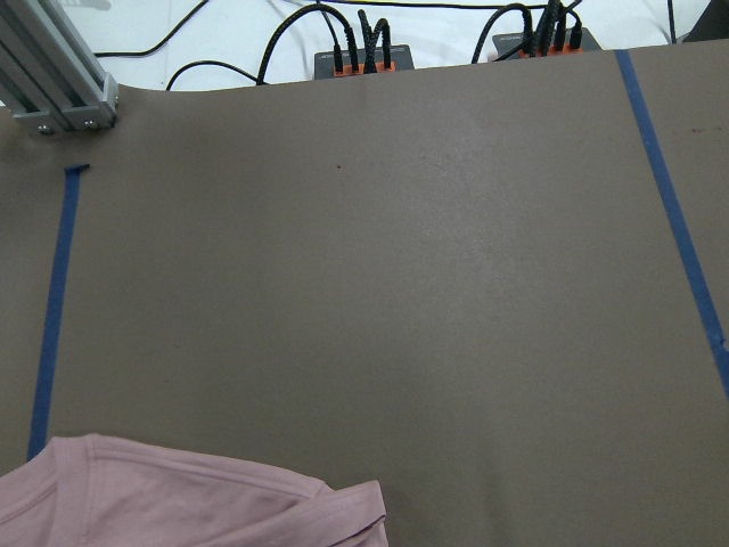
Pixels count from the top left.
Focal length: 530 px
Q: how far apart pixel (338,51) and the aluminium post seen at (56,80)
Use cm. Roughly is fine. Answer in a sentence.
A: A straight line from pixel (338,51) to the aluminium post seen at (56,80) would be 23 cm long.
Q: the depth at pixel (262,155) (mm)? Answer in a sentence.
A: The z-distance from the camera to pixel (262,155) is 370 mm.
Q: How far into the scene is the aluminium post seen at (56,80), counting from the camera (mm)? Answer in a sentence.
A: The depth of the aluminium post seen at (56,80) is 336 mm.
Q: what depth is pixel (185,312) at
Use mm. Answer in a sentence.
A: From the viewpoint of this photo, pixel (185,312) is 328 mm away.
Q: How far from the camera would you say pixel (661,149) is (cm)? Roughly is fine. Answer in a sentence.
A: Pixel (661,149) sits 36 cm from the camera.
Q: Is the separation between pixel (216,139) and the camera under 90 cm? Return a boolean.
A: true
